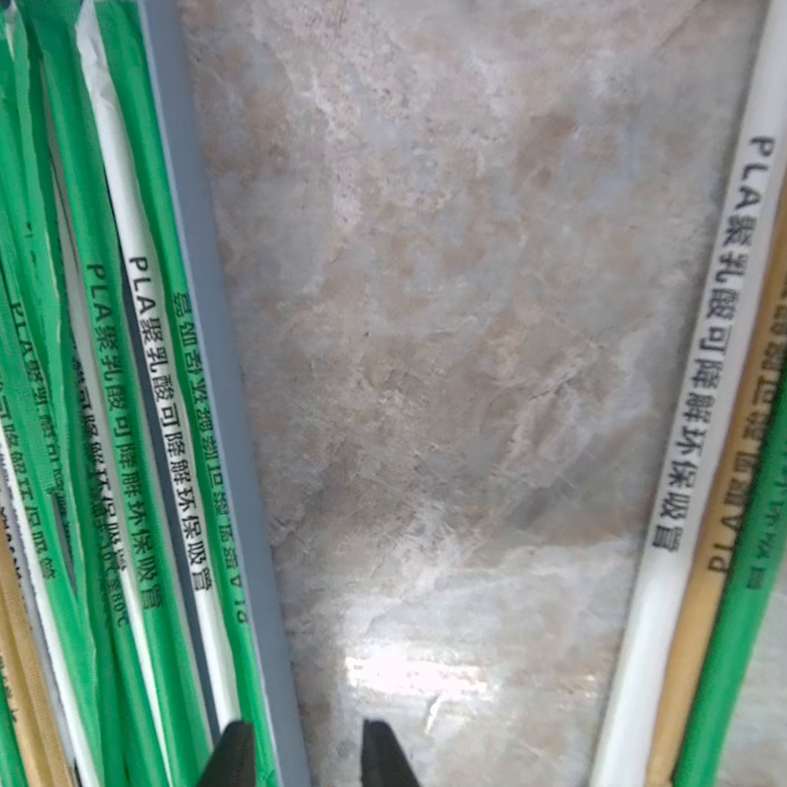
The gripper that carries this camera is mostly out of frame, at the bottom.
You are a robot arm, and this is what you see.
Operator: What is the fingertip distance to the white straw seen at column 696, row 465?
Robot: 0.105 m
